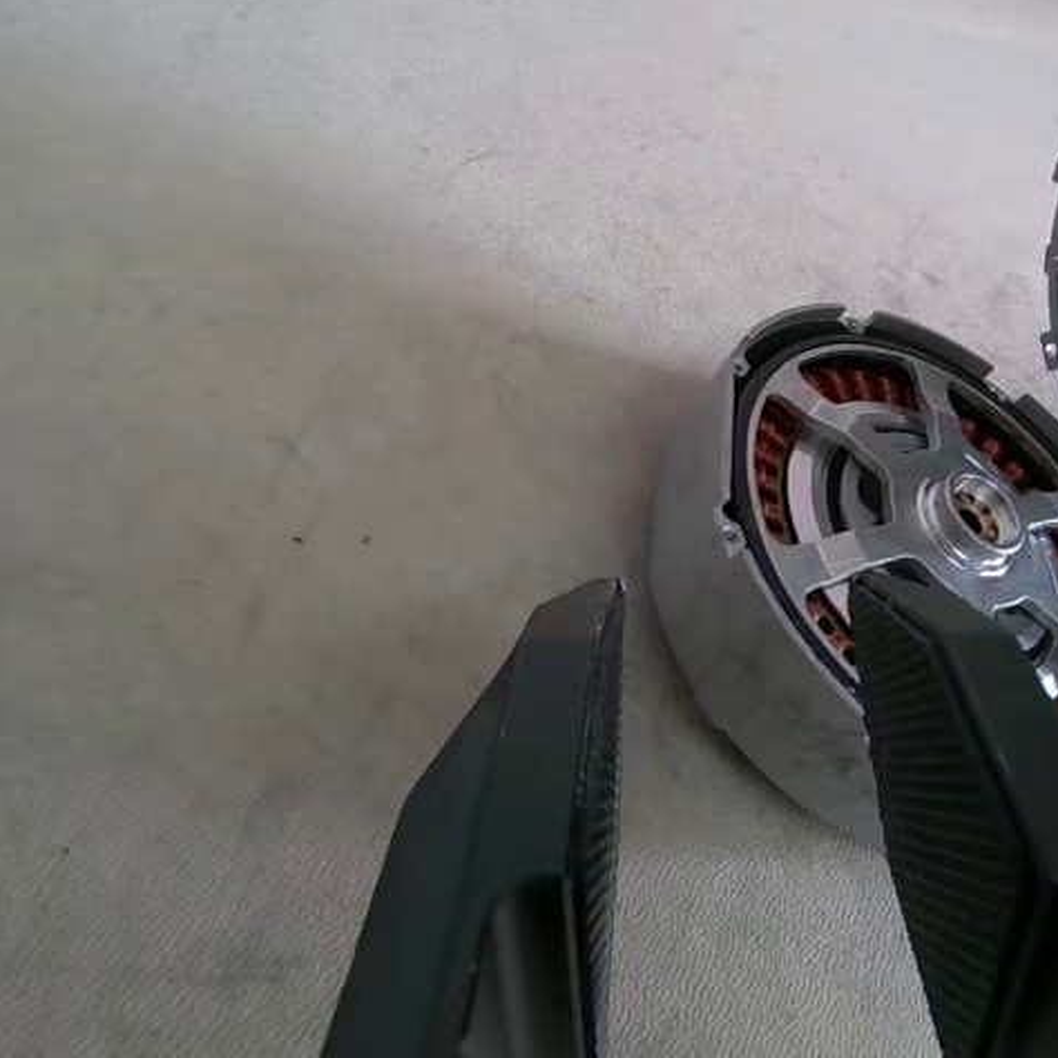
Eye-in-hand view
(1) Hey, how wide's the central hub at column 969, row 521? (in cm)
Solution: ~1.8 centimetres
(2) What distance separates the central hub at column 969, row 521 from the camera? (in cm)
Solution: ~14.4 centimetres
